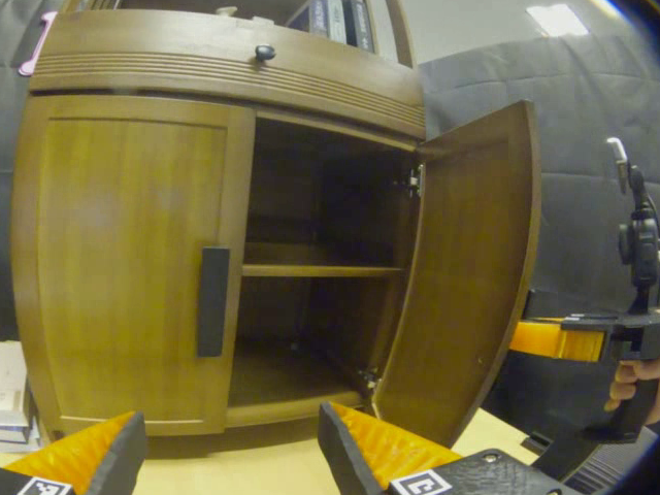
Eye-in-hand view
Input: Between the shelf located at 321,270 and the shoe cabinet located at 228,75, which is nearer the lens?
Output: The shoe cabinet
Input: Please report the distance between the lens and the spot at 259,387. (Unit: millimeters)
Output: 601 millimetres
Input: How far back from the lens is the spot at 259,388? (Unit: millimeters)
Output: 598 millimetres
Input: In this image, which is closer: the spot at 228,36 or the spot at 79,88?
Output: The spot at 79,88
